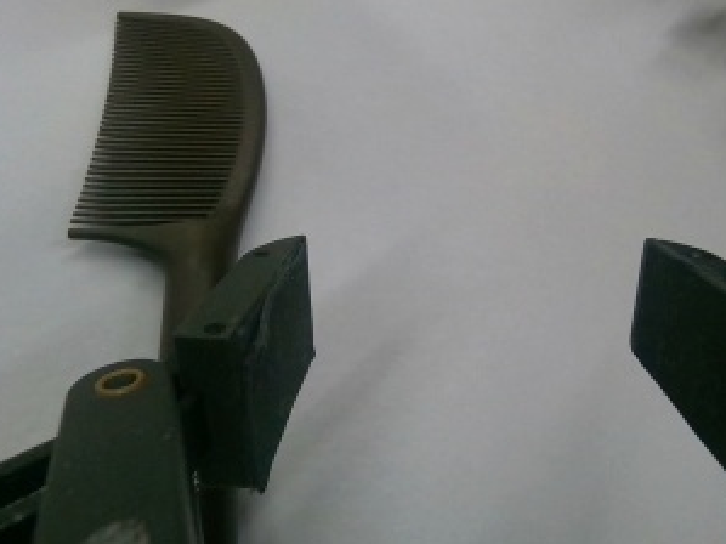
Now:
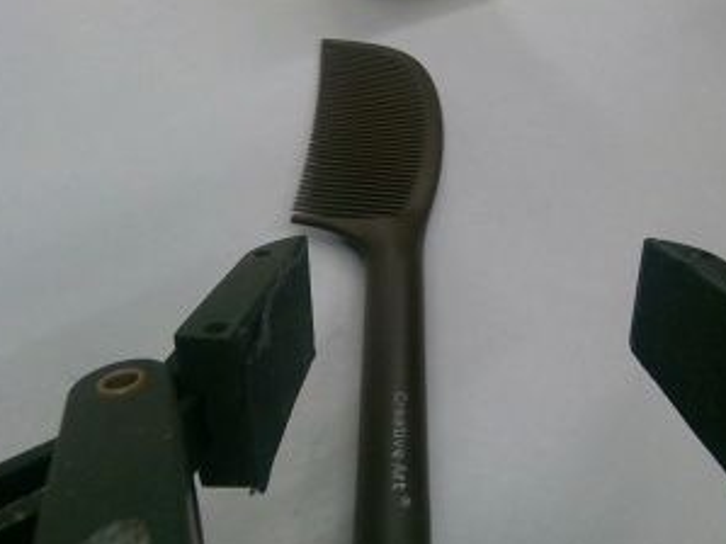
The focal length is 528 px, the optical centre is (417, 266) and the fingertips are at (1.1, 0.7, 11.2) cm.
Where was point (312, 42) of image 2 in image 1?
[105, 16]
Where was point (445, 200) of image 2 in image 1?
[269, 192]
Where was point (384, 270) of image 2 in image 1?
[185, 284]
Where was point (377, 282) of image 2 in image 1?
[176, 298]
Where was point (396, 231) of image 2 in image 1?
[203, 236]
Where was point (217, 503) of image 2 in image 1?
out of view
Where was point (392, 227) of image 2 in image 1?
[198, 231]
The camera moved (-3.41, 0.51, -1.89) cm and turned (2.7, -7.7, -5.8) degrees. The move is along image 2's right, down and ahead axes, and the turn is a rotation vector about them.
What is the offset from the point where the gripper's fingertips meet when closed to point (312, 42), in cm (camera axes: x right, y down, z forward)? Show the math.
Match in image 1: (105, 16)
Lens distortion: small
Without the rotation = (105, 16) rotated by (-2.7, 7.7, 5.8) degrees = (222, 36)
Shift in x = 222 - 312 = -90 px
Pixels from centre = 222 - 417 = -195 px
Depth = (focal length * move right - pixels from centre * move ahead) / shift = (528 * (-3.41) - (-195) * (-1.89)) / (-90) = (-1800.48 - 368.55) / (-90) = -2169.03 / (-90) = 24.1 cm
Right of the camera = (x - centre x) * depth / focal length = (312 - 417) * 24.1 / 528 = -4.8 cm
Down from the camera = (y - centre y) * depth / focal length = (42 - 266) * 24.1 / 528 = -10.2 cm
Offset = (right, down, depth) - fingertips = (-4.8, -10.2, 24.1) - (1.1, 0.7, 11.2) = (-5.9, -10.9, 12.9) cm
Would the fingertips close on that exact spot? no
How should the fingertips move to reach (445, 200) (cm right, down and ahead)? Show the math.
Match in image 1: (269, 192)
Lens distortion: small
Without the rotation = (269, 192) rotated by (-2.7, 7.7, 5.8) degrees = (350, 208)
Shift in x = 350 - 445 = -95 px
Pixels from centre = 350 - 417 = -67 px
Depth = (focal length * move right - pixels from centre * move ahead) / shift = (528 * (-3.41) - (-67) * (-1.89)) / (-95) = (-1800.48 - 126.63) / (-95) = -1927.11 / (-95) = 20.3 cm
Right of the camera = (x - centre x) * depth / focal length = (445 - 417) * 20.3 / 528 = 1.1 cm
Down from the camera = (y - centre y) * depth / focal length = (200 - 266) * 20.3 / 528 = -2.5 cm
Offset = (right, down, depth) - fingertips = (1.1, -2.5, 20.3) - (1.1, 0.7, 11.2) = (0.0, -3.2, 9.1) cm
Would the fingertips close on that exact spot? no
